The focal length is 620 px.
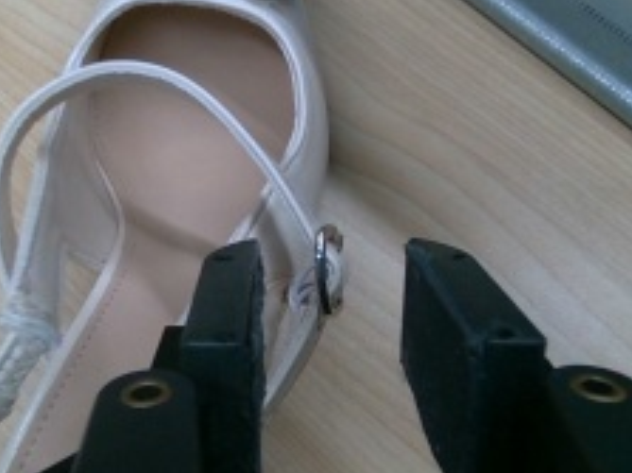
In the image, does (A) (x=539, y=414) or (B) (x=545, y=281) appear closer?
(A) (x=539, y=414)

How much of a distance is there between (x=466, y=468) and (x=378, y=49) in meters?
0.168

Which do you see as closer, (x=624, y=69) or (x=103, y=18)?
(x=103, y=18)

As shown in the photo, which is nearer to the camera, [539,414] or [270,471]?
[539,414]

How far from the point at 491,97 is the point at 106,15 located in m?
0.129

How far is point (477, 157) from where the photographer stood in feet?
0.689

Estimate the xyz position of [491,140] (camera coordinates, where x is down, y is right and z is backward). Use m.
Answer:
(-0.033, 0.059, -0.212)

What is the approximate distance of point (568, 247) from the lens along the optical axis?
20.5cm

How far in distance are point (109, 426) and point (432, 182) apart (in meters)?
0.160

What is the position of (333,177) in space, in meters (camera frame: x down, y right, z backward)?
(-0.019, 0.005, -0.203)

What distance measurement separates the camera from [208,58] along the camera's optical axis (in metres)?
0.198

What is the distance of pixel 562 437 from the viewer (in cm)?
6.7

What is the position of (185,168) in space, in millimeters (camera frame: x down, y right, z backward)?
(-21, -41, -193)

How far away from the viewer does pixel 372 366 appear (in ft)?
0.620

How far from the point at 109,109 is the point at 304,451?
0.399 feet

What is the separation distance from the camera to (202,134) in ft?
0.637

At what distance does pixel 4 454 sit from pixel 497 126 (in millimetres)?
186

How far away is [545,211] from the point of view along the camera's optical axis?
0.680 feet

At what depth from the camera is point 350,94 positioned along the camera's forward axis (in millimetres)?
212

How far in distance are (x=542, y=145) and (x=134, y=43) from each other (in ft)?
0.453

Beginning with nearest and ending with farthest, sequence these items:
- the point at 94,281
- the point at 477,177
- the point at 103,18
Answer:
the point at 103,18 → the point at 94,281 → the point at 477,177

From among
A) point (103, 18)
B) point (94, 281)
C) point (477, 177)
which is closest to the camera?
point (103, 18)

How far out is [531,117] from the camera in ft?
0.708
